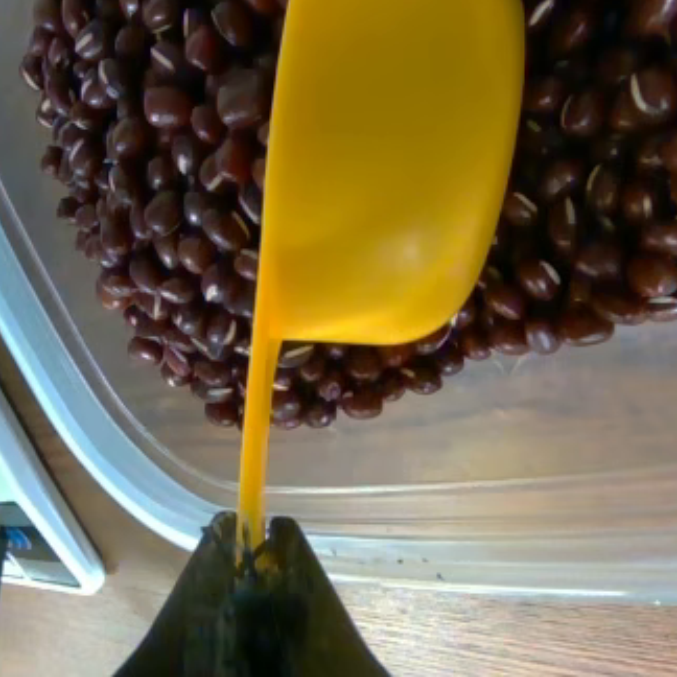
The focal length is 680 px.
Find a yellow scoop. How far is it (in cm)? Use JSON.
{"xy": [402, 51], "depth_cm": 8.4}
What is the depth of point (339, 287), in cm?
8.9
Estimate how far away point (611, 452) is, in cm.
14.5
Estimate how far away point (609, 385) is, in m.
0.14
